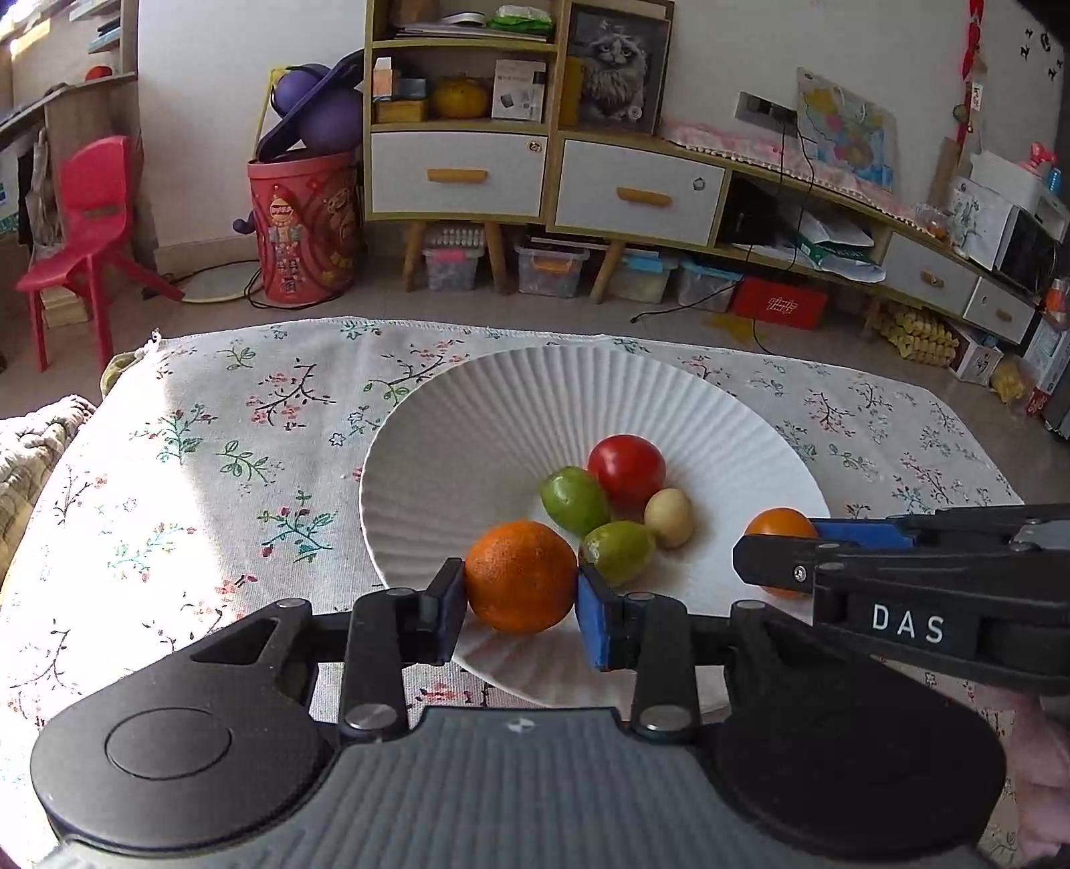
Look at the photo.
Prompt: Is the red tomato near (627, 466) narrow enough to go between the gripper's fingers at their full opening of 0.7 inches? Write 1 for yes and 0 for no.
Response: 0

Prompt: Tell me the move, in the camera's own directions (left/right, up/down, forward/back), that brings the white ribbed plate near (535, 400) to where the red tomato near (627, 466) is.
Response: 1.6 inches to the right, then 1.4 inches down, then 1.5 inches back.

